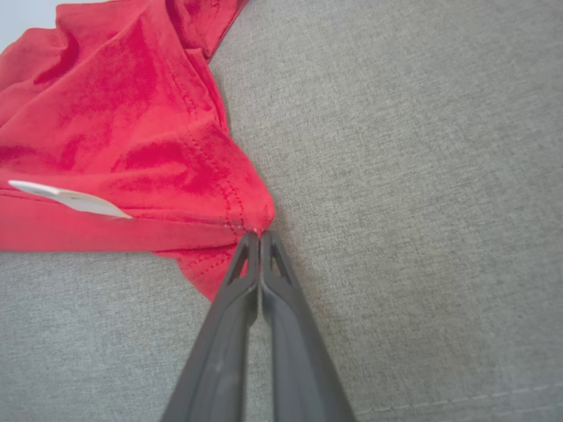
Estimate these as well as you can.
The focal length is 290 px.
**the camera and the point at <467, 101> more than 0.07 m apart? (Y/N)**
Y

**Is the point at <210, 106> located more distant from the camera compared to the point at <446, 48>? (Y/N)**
Y

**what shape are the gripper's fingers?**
long and tapered, narrowing at the tips

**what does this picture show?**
a gripper with two grey fingers is at the edge of a piece of bright red fabric lying on a grey cloth surface.

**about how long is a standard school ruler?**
about 30 cm, or 12 inches

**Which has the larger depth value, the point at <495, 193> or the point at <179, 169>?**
point at <179, 169>

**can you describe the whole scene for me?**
a crumpled red cloth item with visible stitching lies on a grey fabric surface, and a white tag-like strip shows on it. two dark grey gripper fingers reach in from the bottom, with their tips at the edge of the red cloth. the rest of the surface is mostly bare, with a line of stitching near the bottom right.

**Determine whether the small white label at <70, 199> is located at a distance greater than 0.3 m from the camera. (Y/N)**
N

